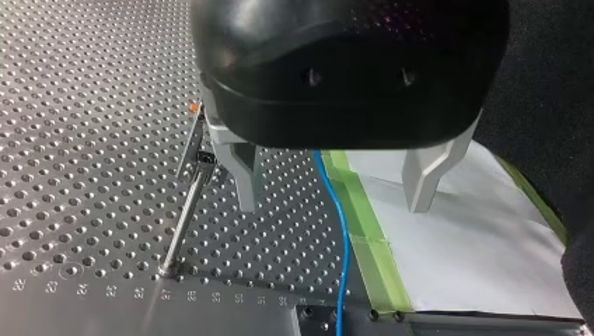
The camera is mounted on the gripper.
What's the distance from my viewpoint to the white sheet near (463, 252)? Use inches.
21.6
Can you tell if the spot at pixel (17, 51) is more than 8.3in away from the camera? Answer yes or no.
yes
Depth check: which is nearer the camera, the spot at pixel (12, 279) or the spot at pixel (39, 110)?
spot at pixel (12, 279)
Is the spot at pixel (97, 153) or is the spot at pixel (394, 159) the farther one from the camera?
spot at pixel (394, 159)
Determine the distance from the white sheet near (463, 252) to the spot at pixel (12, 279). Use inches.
18.9
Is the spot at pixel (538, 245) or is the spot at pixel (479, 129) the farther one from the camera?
spot at pixel (479, 129)
